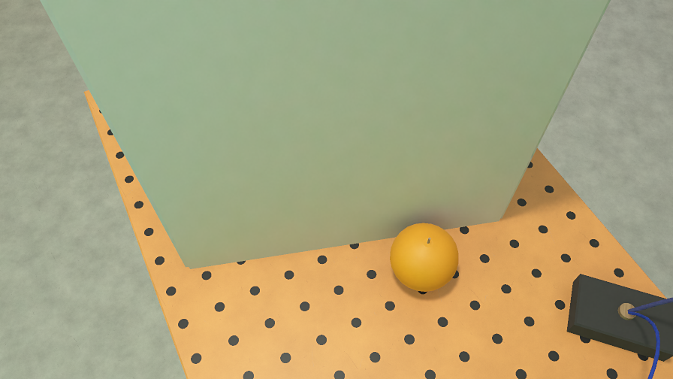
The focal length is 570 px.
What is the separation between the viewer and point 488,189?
0.64 metres

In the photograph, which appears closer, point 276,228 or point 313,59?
point 313,59

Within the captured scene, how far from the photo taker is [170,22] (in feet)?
1.24

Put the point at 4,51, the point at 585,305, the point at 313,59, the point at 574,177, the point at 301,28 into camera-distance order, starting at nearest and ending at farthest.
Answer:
the point at 301,28 → the point at 313,59 → the point at 585,305 → the point at 574,177 → the point at 4,51

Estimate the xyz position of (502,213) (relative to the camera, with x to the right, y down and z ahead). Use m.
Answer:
(0.205, 0.029, 0.701)

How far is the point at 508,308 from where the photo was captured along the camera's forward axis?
0.66 m

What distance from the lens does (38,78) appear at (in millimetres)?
2000

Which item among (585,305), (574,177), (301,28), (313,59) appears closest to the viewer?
(301,28)

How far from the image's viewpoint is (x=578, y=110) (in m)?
1.92

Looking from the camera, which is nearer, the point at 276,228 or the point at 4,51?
the point at 276,228

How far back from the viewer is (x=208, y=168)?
1.705 feet

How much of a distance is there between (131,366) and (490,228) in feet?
3.68

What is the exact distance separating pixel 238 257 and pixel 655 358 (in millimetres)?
443

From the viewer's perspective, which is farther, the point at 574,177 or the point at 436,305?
the point at 574,177

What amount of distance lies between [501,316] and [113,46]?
0.50 m

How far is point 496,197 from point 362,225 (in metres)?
0.16

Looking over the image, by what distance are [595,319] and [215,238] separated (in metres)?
0.43

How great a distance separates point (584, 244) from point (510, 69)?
1.060ft

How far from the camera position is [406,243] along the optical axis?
0.63m

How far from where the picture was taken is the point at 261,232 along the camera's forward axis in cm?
63.9

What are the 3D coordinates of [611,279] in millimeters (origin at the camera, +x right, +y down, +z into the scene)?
(326, 107, 676)

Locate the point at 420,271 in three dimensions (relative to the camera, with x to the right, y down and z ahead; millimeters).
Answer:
(91, 88, 617)

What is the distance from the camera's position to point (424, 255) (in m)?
0.62
